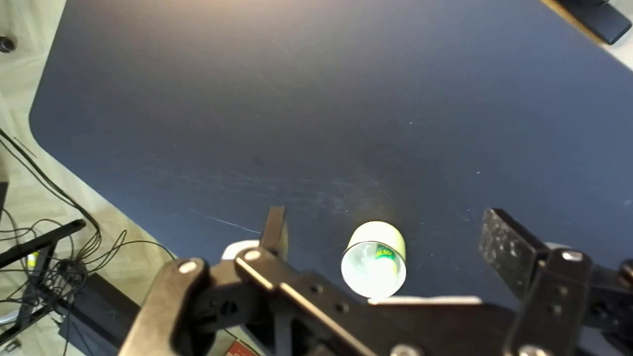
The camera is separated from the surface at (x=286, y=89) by 22 inches.
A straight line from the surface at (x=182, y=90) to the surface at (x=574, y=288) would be 25 inches long.
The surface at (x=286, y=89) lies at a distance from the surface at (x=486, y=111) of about 12 inches.
